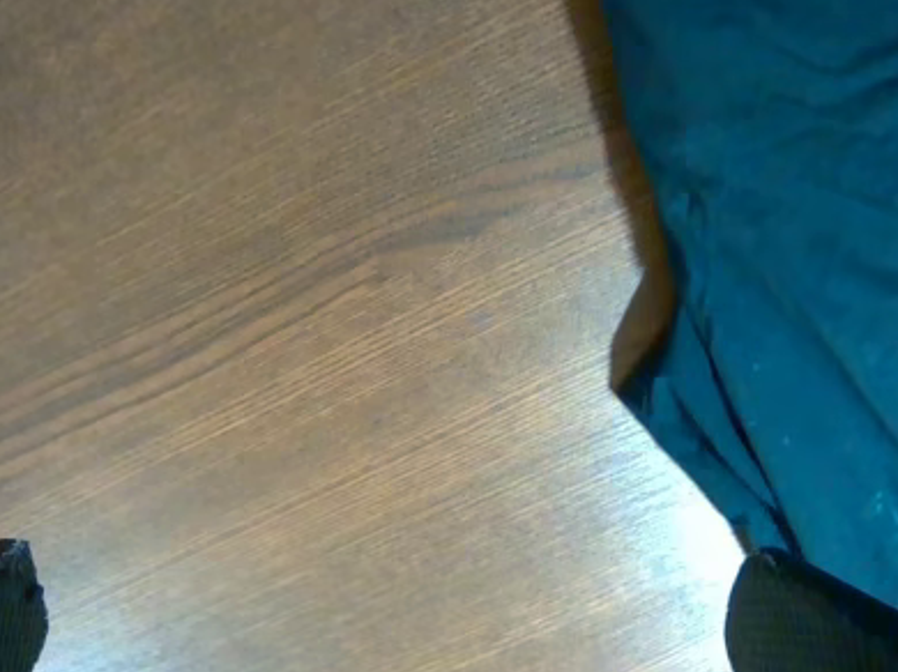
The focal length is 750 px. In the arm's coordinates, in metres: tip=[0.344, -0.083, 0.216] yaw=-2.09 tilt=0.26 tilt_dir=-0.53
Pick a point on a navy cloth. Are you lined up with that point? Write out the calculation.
Navy cloth: pixel (869, 44)
Going straight down, the gripper lands at: (386, 302)
Error right in the picture ~ 0.171 m
Error up in the picture ~ 0.101 m
Picture right, in the arm's axes = (cos(yaw), sin(yaw)) = (cos(-2.09), sin(-2.09)) = (-0.496, -0.868)
Picture up, in the arm's axes = (-sin(yaw), cos(yaw)) = (0.868, -0.496)
Move = error right * picture right + error up * picture up = 0.171 * (-0.496, -0.868) + 0.101 * (0.868, -0.496) = (0.003, -0.199) m
Goal = tip + move = (0.344, -0.083) + (0.003, -0.199) = (0.347, -0.282) m
Distance to move = sqrt(0.003**2 + (-0.199)**2) = 0.199 m
Lined up (within 0.02 m)? 0.199 >= 0.02, so no
